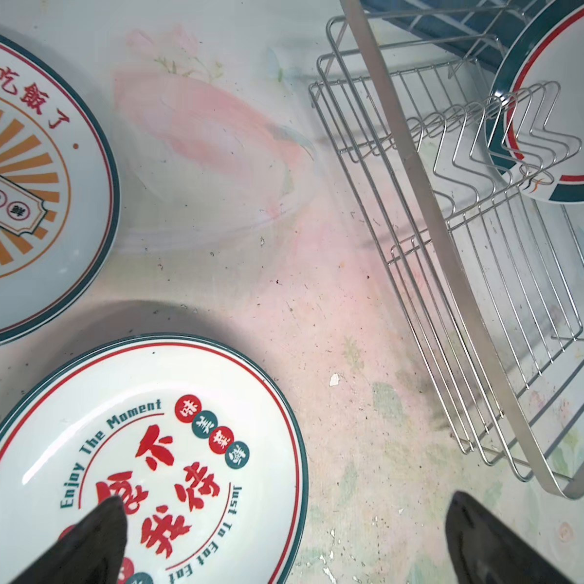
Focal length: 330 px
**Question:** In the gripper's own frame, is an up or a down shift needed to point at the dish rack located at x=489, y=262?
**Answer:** You'd move down.

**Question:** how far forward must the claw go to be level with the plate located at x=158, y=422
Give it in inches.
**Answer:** Looks like 4.4in.

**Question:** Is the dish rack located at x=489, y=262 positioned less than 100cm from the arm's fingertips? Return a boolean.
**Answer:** true

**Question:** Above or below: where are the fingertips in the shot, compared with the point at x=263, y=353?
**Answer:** The fingertips appear below the point at x=263, y=353 in the shot.

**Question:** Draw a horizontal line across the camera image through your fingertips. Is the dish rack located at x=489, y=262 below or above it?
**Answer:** The dish rack located at x=489, y=262 appears above the fingertips in the camera image.

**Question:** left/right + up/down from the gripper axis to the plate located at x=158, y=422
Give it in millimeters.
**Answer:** It's 84mm left and 73mm down in the gripper's frame.

